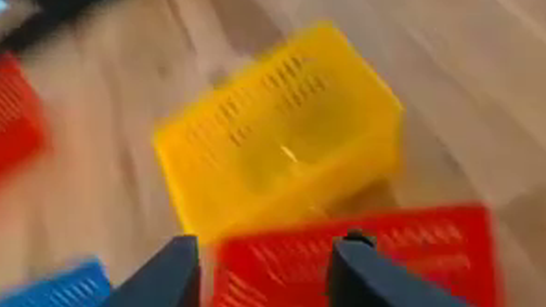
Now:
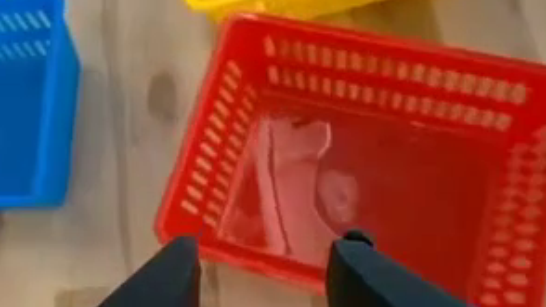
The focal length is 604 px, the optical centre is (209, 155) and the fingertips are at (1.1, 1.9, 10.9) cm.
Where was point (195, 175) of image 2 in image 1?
out of view
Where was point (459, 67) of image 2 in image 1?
[402, 226]
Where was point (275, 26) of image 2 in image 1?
[256, 237]
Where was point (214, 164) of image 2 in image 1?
out of view
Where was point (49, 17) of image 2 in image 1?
[95, 281]
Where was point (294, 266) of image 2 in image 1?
out of view
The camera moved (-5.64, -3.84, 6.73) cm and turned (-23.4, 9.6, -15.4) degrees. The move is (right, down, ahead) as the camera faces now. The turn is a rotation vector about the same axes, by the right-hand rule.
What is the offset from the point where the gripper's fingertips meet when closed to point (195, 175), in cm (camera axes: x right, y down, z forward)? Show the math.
Match in image 1: out of view, so can't triangulate
Depth by eye ≈ 27.5 cm
Right of the camera = (x - centre x) * depth / focal length = (195 - 209) * 27.5 / 604 = -0.6 cm
Down from the camera = (y - centre y) * depth / focal length = (175 - 155) * 27.5 / 604 = 0.9 cm
From the fingertips = (right, down, depth) - fingertips = (-0.6, 0.9, 27.5) - (1.1, 1.9, 10.9) = (-1.7, -1.0, 16.6) cm
Is that point where the fingertips would close? no
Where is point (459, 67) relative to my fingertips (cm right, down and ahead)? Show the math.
Match in image 1: (402, 226)
Lens distortion: small
Without the rotation = (402, 226) rotated by (23.4, -9.6, 15.4) degrees = (306, 14)
Disparity in x = 306 - 459 = -153 px
Pixels from centre = 306 - 209 = 97 px
Depth = (focal length * move right - pixels from centre * move ahead) / disparity = (604 * (-5.64) - 97 * 6.73) / (-153) = (-3406.56 - 652.81) / (-153) = -4059.37 / (-153) = 26.5 cm
Right of the camera = (x - centre x) * depth / focal length = (459 - 209) * 26.5 / 604 = 11.0 cm
Down from the camera = (y - centre y) * depth / focal length = (67 - 155) * 26.5 / 604 = -3.9 cm
From the fingertips = (right, down, depth) - fingertips = (11.0, -3.9, 26.5) - (1.1, 1.9, 10.9) = (9.9, -5.8, 15.6) cm
Is that point where the fingertips would close? no
